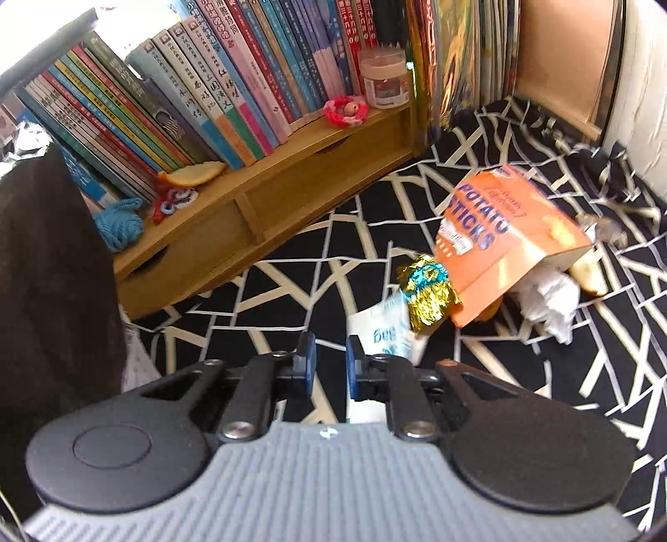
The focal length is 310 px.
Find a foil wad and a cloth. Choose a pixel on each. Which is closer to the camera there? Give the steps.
Foil wad: at (429, 292), depth ≈ 23.6 cm
Cloth: at (291, 292), depth ≈ 29.7 cm
Compare the depths: 23.6 < 29.7
Answer: foil wad
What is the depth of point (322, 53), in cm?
28.8
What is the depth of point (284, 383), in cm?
9.3
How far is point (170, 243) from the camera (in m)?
0.275
